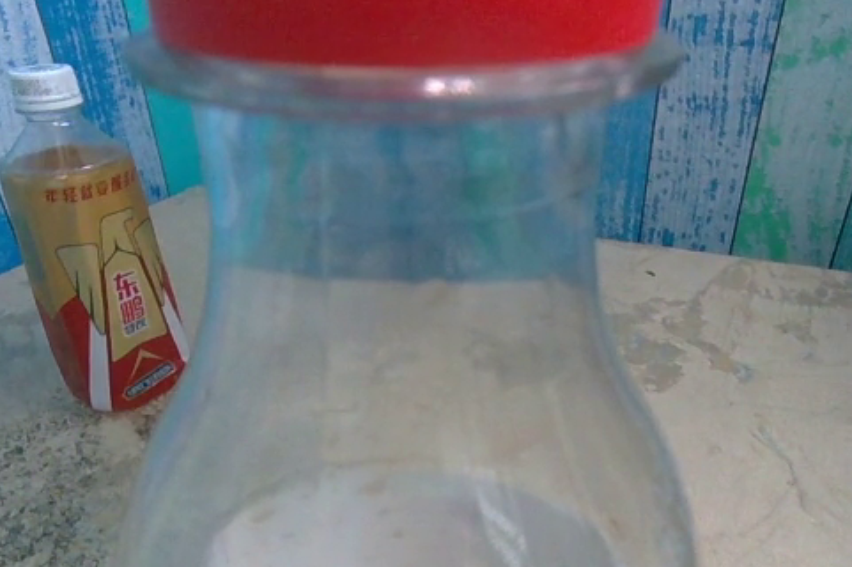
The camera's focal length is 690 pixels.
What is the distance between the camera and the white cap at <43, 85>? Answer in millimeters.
about 328 mm

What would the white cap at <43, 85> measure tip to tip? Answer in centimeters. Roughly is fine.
about 3 cm

